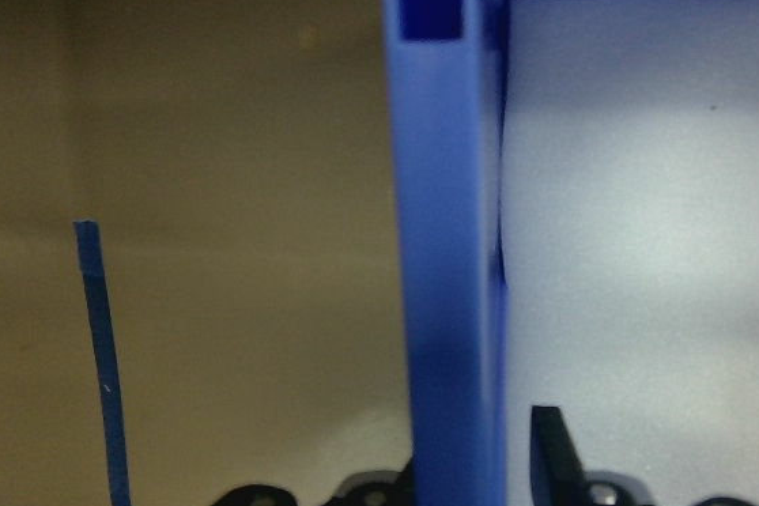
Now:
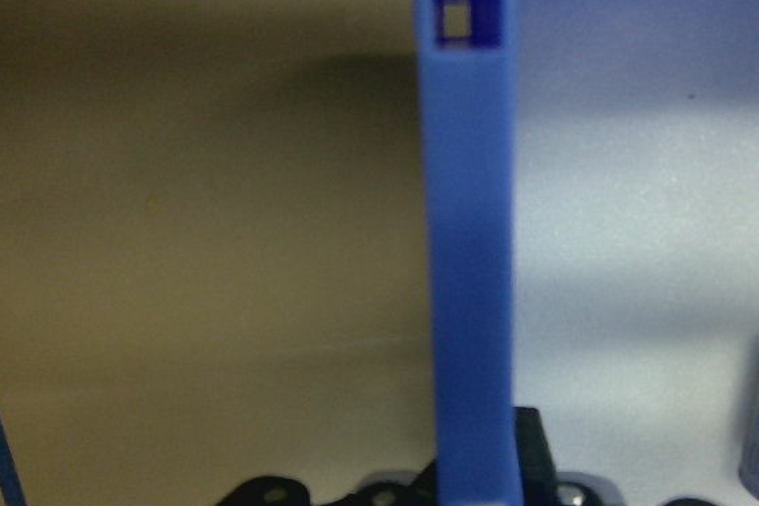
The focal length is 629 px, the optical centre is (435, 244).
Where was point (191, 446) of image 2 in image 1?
[308, 333]
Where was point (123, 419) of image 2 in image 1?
[237, 287]
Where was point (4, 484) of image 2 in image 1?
[100, 342]
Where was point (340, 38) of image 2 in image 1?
out of view
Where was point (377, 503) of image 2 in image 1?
on the gripper
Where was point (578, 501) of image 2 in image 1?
on the gripper
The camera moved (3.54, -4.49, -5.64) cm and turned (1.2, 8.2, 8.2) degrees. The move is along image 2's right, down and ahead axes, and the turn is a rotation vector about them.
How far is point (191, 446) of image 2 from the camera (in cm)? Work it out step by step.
Same point in image 1: (308, 333)
Lens distortion: small
Without the rotation = (308, 333) rotated by (-1.2, -8.2, -8.2) degrees = (226, 375)
Parallax in y = 375 - 446 = -71 px
Pixels from centre = 375 - 244 = 131 px
Depth = (focal length * move down - pixels from centre * move ahead) / parallax = (629 * (-4.49) - 131 * (-5.64)) / (-71) = (-2824.21 - (-738.84)) / (-71) = -2085.37 / (-71) = 29.4 cm
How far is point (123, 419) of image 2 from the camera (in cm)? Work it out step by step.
Same point in image 1: (237, 287)
Lens distortion: small
Without the rotation = (237, 287) rotated by (-1.2, -8.2, -8.2) degrees = (142, 339)
Parallax in y = 339 - 419 = -80 px
Pixels from centre = 339 - 244 = 95 px
Depth = (focal length * move down - pixels from centre * move ahead) / parallax = (629 * (-4.49) - 95 * (-5.64)) / (-80) = (-2824.21 - (-535.8)) / (-80) = -2288.41 / (-80) = 28.6 cm
